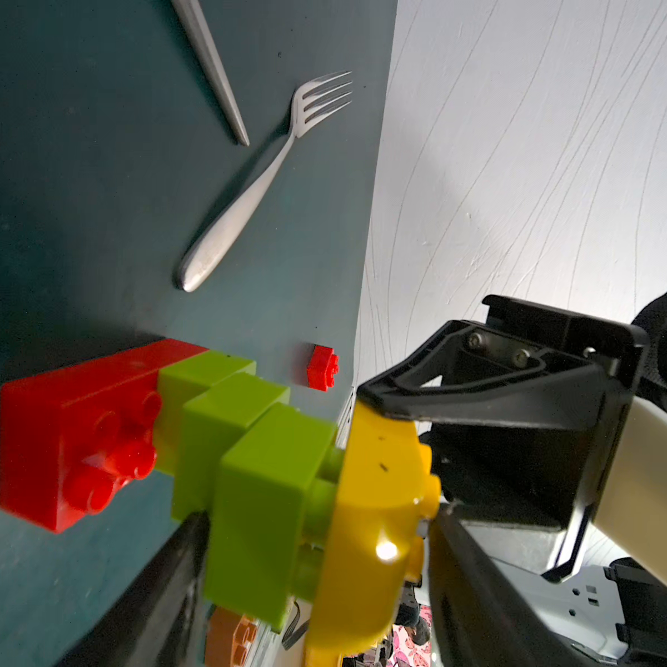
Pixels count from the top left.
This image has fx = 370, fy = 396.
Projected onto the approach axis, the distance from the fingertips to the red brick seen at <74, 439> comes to 0.5 cm.
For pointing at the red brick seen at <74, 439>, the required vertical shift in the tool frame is up.
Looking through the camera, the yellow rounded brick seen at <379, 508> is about 7.5 cm away.
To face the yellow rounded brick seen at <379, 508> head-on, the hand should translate 1.1 cm right and 2.3 cm up.
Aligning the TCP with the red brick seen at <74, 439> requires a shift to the left.
